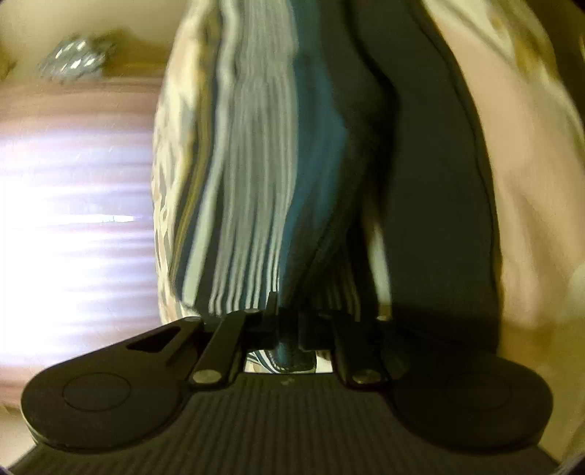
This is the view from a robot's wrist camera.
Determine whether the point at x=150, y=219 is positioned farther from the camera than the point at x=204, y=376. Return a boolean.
true
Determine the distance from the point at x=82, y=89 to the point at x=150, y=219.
1.22 meters
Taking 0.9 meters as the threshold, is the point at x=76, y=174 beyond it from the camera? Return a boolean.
true
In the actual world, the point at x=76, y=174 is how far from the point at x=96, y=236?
0.49 meters
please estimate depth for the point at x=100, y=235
1.61 meters
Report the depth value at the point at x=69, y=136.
1.44 meters
